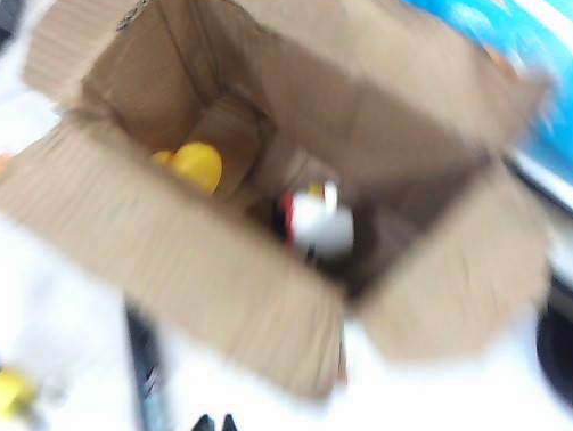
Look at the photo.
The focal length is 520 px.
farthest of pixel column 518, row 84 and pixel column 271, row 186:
pixel column 271, row 186
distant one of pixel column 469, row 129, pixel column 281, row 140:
pixel column 281, row 140
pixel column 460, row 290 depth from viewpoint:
0.238m
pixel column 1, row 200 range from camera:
0.255m
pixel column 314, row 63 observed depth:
0.276m
